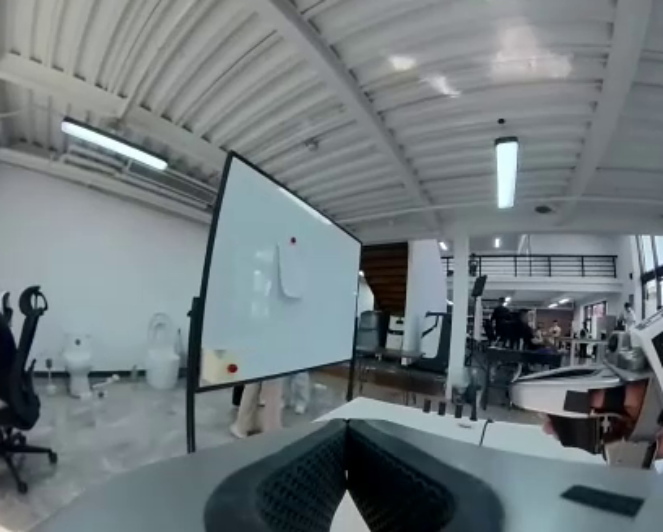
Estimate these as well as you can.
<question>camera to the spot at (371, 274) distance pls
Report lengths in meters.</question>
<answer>Roughly 5.88m</answer>
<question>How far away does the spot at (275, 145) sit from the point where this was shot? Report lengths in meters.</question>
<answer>Roughly 2.64m</answer>
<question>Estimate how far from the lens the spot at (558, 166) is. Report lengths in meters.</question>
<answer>Roughly 2.08m</answer>
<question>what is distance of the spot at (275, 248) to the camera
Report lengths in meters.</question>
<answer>Roughly 1.12m</answer>
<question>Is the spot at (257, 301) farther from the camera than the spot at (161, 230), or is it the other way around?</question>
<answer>The spot at (161, 230)</answer>
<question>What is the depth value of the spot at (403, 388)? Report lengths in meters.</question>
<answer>Roughly 3.72m</answer>
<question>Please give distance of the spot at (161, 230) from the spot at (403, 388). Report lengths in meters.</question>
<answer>Roughly 4.67m</answer>
